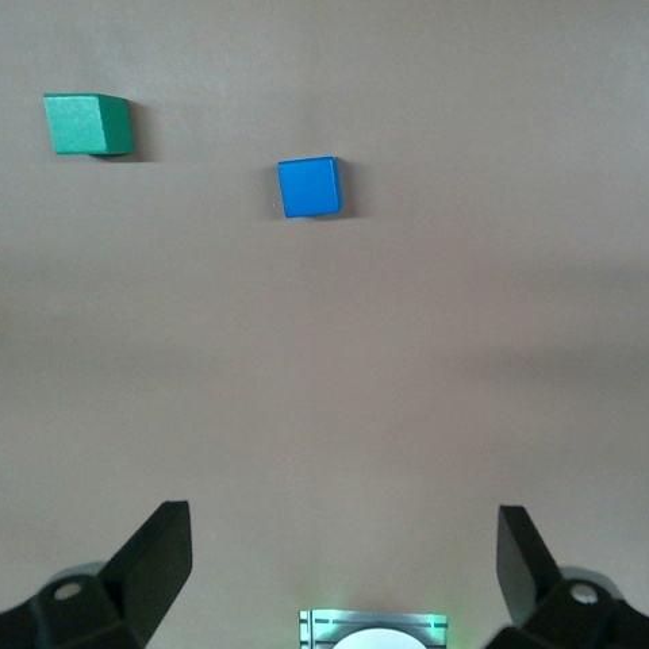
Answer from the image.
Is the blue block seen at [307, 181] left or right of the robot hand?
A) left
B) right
A) left

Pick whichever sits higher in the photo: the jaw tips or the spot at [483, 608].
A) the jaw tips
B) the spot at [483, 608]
A) the jaw tips

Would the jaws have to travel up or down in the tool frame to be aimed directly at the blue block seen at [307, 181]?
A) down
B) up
B) up

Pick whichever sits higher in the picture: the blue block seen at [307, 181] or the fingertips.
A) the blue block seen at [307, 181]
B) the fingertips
A) the blue block seen at [307, 181]

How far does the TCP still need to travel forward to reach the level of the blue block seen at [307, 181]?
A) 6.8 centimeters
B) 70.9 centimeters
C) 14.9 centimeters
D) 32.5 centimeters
D) 32.5 centimeters

